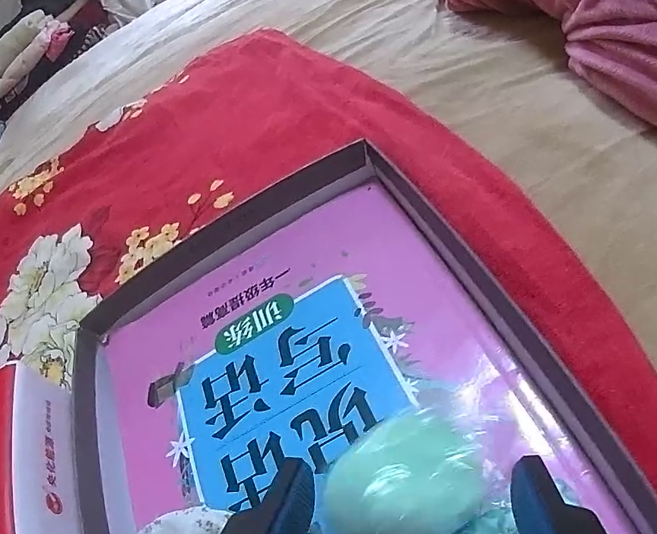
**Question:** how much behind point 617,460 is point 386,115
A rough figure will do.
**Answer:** Approx. 21 cm

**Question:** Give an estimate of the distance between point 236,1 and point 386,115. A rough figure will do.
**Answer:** Approx. 78 cm

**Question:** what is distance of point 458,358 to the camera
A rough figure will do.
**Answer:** Approx. 19 cm

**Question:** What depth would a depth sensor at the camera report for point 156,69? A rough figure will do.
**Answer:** Approx. 75 cm

